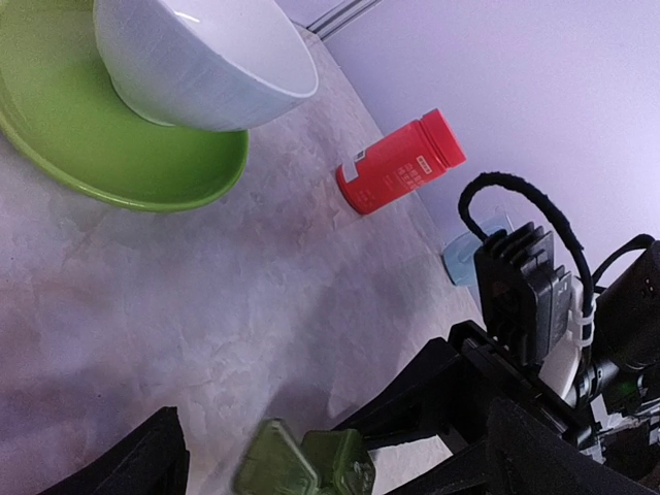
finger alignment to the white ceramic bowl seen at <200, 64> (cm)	4.4 left / 9.5 up
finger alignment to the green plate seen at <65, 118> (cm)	10.7 left / 8.4 up
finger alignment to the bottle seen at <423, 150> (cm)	7.3 right / 3.5 up
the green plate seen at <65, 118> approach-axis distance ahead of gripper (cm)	6.2
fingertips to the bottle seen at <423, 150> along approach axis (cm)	22.1
